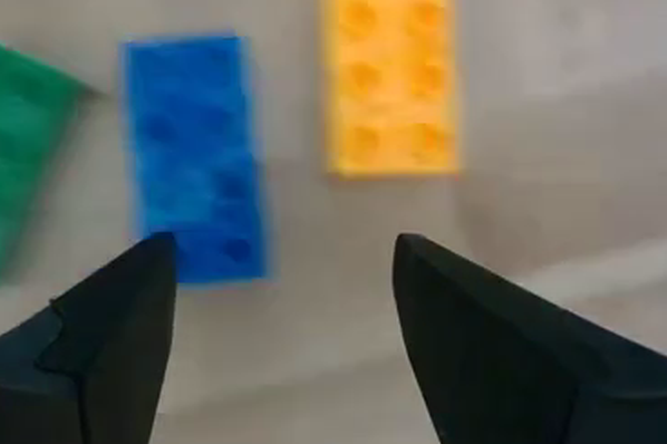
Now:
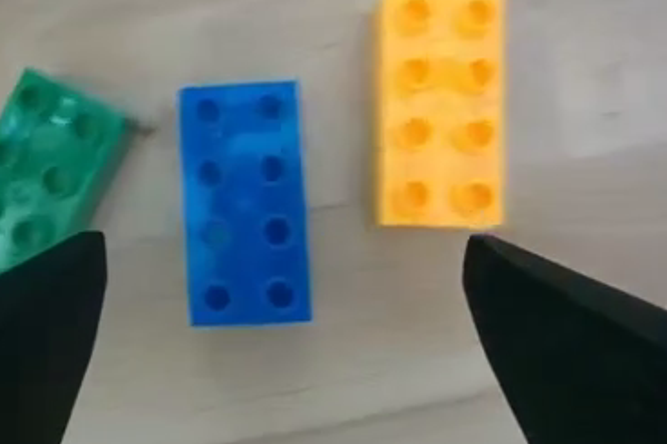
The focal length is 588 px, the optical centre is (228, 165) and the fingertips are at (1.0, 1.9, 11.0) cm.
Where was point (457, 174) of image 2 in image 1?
[408, 120]
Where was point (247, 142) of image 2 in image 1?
[196, 97]
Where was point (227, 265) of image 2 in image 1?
[183, 224]
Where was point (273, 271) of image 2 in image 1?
[230, 228]
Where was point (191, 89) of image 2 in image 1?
[135, 46]
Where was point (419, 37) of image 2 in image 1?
out of view
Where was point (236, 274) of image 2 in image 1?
[193, 233]
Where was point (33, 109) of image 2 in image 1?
out of view
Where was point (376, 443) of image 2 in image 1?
[344, 395]
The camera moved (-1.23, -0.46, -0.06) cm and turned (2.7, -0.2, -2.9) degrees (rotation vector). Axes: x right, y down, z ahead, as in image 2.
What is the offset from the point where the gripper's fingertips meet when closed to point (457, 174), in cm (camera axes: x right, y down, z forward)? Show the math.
Same point in image 1: (408, 120)
Lens distortion: small
Without the rotation = (408, 120) rotated by (-2.7, 0.2, 2.9) degrees = (411, 157)
Disparity in x = 411 − 457 = -46 px
Pixels from centre = 411 − 228 = 183 px
Depth = (focal length × move right − pixels from centre × move ahead) / disparity = (588 × (-1.23) − 183 × (-0.06)) / (-46) = (-723.24 − (-10.98)) / (-46) = -712.26 / (-46) = 15.5 cm
Right of the camera = (x − centre x) × depth / focal length = (457 − 228) × 15.5 / 588 = 6.0 cm
Down from the camera = (y − centre y) × depth / focal length = (174 − 165) × 15.5 / 588 = 0.2 cm
Offset = (right, down, depth) − fingertips = (6.0, 0.2, 15.5) − (1.0, 1.9, 11.0) = (5.0, -1.7, 4.5) cm
Between the fingers? no
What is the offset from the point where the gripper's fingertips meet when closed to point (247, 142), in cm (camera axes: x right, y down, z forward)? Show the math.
Same point in image 1: (196, 97)
Lens distortion: small
Without the rotation = (196, 97) rotated by (-2.7, 0.2, 2.9) degrees = (201, 123)
Disparity in x = 201 − 247 = -46 px
Pixels from centre = 201 − 228 = -27 px
Depth = (focal length × move right − pixels from centre × move ahead) / disparity = (588 × (-1.23) − (-27) × (-0.06)) / (-46) = (-723.24 − 1.62) / (-46) = -724.86 / (-46) = 15.8 cm
Right of the camera = (x − centre x) × depth / focal length = (247 − 228) × 15.8 / 588 = 0.5 cm
Down from the camera = (y − centre y) × depth / focal length = (142 − 165) × 15.8 / 588 = -0.6 cm
Offset = (right, down, depth) − fingertips = (0.5, -0.6, 15.8) − (1.0, 1.9, 11.0) = (-0.5, -2.5, 4.8) cm
Between the fingers? no
